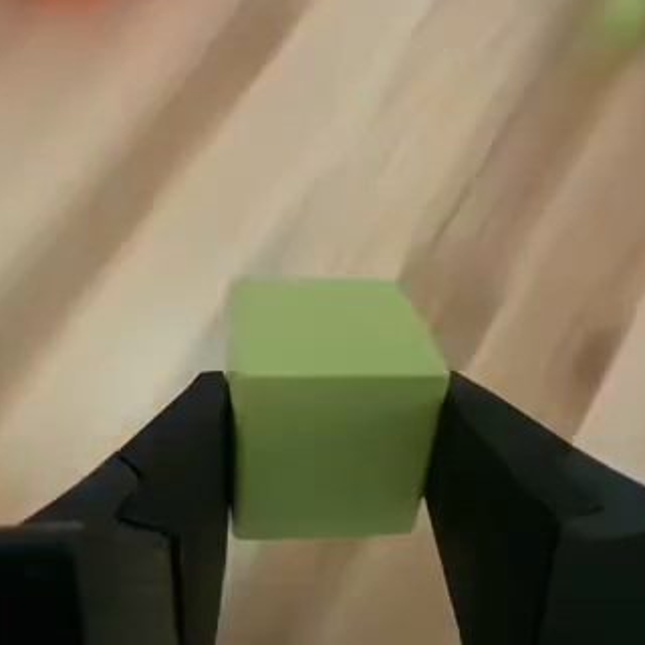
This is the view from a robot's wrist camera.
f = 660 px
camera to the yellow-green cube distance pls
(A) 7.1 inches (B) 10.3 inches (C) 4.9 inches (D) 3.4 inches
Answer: (D)
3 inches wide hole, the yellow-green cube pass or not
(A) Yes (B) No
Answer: (A)
